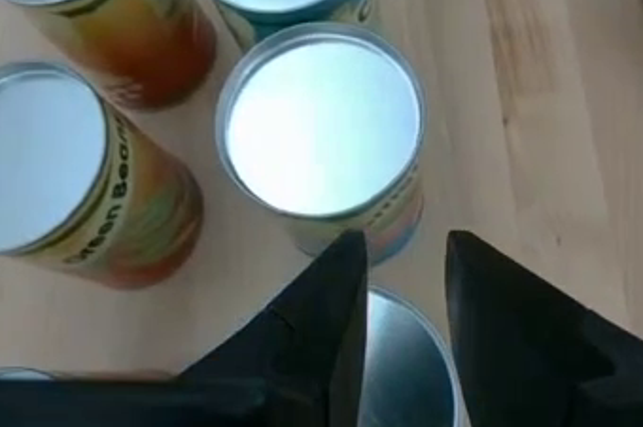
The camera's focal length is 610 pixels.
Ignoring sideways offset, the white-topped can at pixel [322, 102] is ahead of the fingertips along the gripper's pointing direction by 9.9 centimetres.
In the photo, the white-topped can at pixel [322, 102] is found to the left of the gripper.
